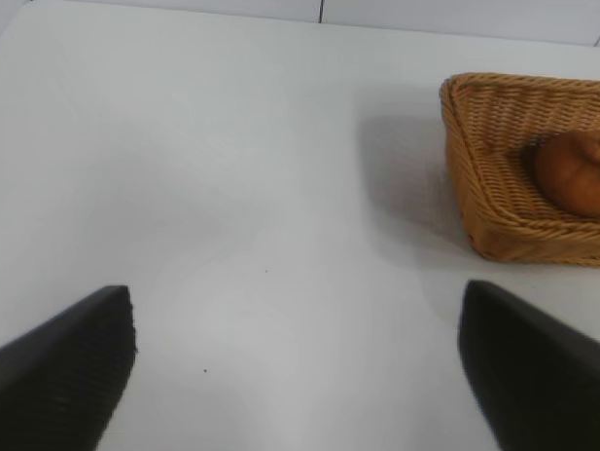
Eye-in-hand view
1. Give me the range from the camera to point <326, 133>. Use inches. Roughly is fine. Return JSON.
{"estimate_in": 22}
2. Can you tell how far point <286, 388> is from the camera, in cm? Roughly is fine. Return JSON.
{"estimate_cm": 37}
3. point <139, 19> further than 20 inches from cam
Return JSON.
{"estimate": true}
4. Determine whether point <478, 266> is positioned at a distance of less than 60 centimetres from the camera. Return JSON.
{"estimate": true}
